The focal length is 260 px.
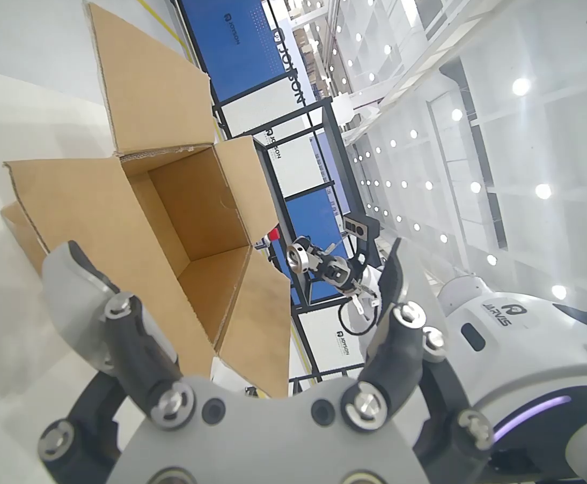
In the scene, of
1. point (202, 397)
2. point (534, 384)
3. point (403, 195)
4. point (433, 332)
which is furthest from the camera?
point (403, 195)

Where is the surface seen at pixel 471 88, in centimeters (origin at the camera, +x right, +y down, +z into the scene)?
(300.0, -258.1, 426.0)

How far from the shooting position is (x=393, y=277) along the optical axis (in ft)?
0.339

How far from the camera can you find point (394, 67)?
493.9cm

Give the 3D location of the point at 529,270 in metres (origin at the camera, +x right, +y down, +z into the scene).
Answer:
(4.054, 0.490, 4.534)

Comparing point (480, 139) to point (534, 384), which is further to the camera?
point (480, 139)

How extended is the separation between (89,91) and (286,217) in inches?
49.27

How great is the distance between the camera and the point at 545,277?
4.312 metres

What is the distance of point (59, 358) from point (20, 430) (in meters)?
0.069

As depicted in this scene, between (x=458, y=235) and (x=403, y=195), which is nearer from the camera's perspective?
(x=458, y=235)

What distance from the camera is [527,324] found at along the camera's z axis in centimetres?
40.6

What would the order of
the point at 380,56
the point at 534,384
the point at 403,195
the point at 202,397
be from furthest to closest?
the point at 403,195 → the point at 380,56 → the point at 534,384 → the point at 202,397

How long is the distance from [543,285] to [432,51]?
4279mm

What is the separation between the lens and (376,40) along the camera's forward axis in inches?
194.34

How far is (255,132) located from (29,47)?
1.077 meters

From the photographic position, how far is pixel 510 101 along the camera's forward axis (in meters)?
3.844

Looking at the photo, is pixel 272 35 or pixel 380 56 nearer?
pixel 272 35

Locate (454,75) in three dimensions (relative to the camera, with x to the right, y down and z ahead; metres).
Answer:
(2.847, -2.927, 4.435)

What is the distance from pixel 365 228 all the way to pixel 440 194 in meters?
5.912

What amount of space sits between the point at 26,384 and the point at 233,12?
3970 mm

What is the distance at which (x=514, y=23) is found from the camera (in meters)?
3.356

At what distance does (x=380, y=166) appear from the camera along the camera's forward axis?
21.838 feet

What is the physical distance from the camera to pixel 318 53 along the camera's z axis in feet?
18.360
